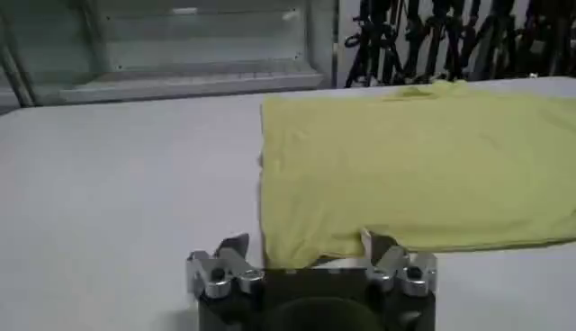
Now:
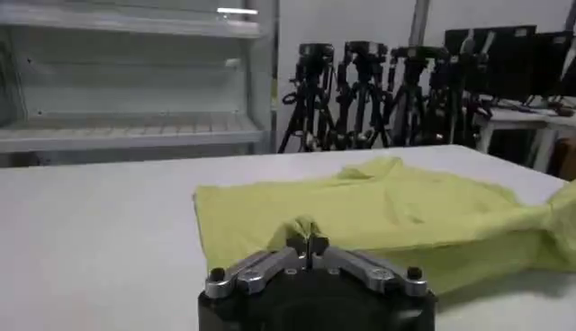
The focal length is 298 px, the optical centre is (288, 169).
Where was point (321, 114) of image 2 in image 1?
[388, 54]
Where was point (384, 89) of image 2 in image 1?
[465, 23]
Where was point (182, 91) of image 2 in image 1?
[242, 39]
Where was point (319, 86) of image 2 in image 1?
[386, 23]
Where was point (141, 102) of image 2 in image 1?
[205, 53]
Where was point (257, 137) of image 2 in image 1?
[318, 81]
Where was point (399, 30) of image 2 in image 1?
out of view
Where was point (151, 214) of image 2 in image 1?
[214, 138]
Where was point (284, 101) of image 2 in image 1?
[347, 44]
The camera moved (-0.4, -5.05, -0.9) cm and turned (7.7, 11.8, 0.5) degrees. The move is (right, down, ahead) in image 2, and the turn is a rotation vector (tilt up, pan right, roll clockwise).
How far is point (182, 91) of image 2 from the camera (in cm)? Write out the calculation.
In image 1: (242, 39)
Lens distortion: small
With the camera's turn undone = (242, 39) rotated by (-7.7, -11.8, -0.5) degrees = (179, 79)
Shift in y = 79 − 91 = -12 px
Pixels from centre = 79 − 169 = -90 px
Depth = (focal length × move down − pixels from centre × move ahead) / shift = (298 × (-5.05) − (-90) × (-0.9)) / (-12) = (-1504.9 − 81) / (-12) = -1585.9 / (-12) = 132.2 cm
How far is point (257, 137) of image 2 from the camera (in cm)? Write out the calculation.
In image 1: (318, 81)
Lens distortion: small
With the camera's turn undone = (318, 81) rotated by (-7.7, -11.8, -0.5) degrees = (256, 123)
Shift in y = 123 − 137 = -14 px
Pixels from centre = 123 − 169 = -46 px
Depth = (focal length × move down − pixels from centre × move ahead) / shift = (298 × (-5.05) − (-46) × (-0.9)) / (-14) = (-1504.9 − 41.4) / (-14) = -1546.3 / (-14) = 110.5 cm
